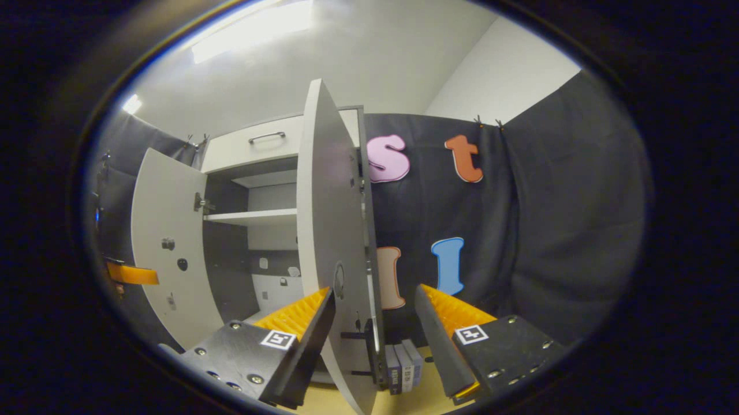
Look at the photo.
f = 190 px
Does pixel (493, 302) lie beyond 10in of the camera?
Yes
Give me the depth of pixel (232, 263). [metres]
0.522m
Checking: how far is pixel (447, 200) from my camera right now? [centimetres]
71.6cm
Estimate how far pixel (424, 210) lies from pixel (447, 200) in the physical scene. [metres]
0.117m
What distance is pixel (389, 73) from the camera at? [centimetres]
144.7cm
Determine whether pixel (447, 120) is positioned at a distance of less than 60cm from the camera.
No
